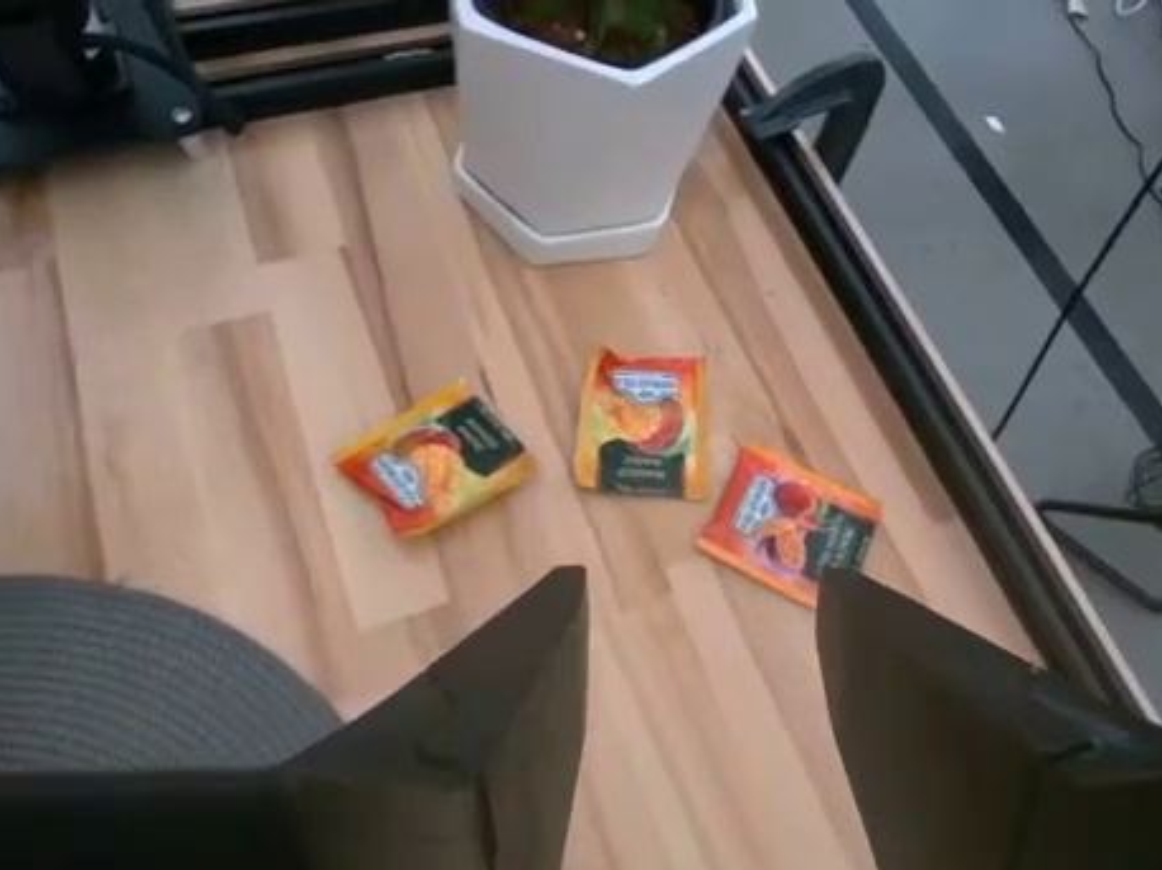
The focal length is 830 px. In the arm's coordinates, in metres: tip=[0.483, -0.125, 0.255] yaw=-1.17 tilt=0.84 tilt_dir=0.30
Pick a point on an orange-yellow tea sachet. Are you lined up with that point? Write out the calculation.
Orange-yellow tea sachet: pixel (442, 457)
Where the gripper would land if lowered straight down: (590, 791)
Gap right in the picture ≈ -0.075 m
Gap up in the picture ≈ 0.145 m
Picture right, in the arm's axes = (cos(yaw), sin(yaw)) = (cos(-1.17), sin(-1.17)) = (0.390, -0.921)
Picture up, in the arm's axes = (-sin(yaw), cos(yaw)) = (0.921, 0.390)
Move = gap right × picture right + gap up × picture up = -0.075 × (0.390, -0.921) + 0.145 × (0.921, 0.390) = (0.104, 0.126) m
Goal = tip + move = (0.483, -0.125) + (0.104, 0.126) = (0.587, 0.001) m
Length of the move = √(0.104² + 0.126²) = 0.163 m
Lined up (within 0.02 m)? 0.163 ≥ 0.02, so no
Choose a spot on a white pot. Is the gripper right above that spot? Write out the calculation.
White pot: pixel (582, 128)
Where the gripper would land if lowered straight down: (590, 791)
Gap right in the picture ≈ -0.018 m
Gap up in the picture ≈ 0.260 m
Picture right, in the arm's axes = (cos(yaw), sin(yaw)) = (cos(-1.17), sin(-1.17)) = (0.390, -0.921)
Picture up, in the arm's axes = (-sin(yaw), cos(yaw)) = (0.921, 0.390)
Move = gap right × picture right + gap up × picture up = -0.018 × (0.390, -0.921) + 0.260 × (0.921, 0.390) = (0.232, 0.118) m
Goal = tip + move = (0.483, -0.125) + (0.232, 0.118) = (0.715, -0.007) m
Length of the move = √(0.232² + 0.118²) = 0.260 m
Lined up (within 0.02 m)? 0.260 ≥ 0.02, so no
